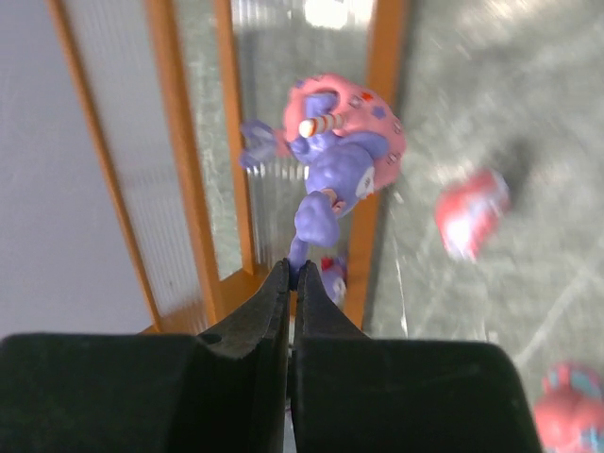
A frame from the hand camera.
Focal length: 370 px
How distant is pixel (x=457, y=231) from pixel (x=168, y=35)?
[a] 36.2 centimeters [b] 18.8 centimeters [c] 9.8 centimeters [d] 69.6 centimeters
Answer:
b
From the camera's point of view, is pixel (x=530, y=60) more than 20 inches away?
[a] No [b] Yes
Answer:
a
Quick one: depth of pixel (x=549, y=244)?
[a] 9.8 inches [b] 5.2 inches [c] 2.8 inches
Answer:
a
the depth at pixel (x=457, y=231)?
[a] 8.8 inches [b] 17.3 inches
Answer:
a
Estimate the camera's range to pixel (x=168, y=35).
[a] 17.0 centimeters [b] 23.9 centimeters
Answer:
a
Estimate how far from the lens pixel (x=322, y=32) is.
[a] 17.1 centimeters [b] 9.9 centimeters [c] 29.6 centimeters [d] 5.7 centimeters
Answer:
c
